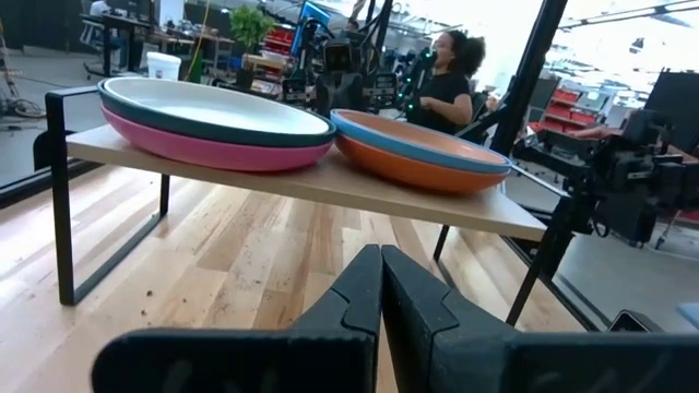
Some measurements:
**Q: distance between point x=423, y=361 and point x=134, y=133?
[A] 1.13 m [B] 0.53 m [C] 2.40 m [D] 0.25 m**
[D]

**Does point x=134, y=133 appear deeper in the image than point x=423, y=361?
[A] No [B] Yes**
[B]

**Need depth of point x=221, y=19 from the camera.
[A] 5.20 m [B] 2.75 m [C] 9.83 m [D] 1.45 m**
[A]

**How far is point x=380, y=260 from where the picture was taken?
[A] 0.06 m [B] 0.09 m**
[B]

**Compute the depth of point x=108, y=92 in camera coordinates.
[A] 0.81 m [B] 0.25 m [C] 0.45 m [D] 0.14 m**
[B]

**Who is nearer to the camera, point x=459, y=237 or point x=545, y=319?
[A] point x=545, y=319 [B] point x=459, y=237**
[A]

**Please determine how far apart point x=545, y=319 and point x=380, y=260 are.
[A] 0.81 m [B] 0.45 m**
[B]

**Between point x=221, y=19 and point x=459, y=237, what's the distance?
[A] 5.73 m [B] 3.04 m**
[A]

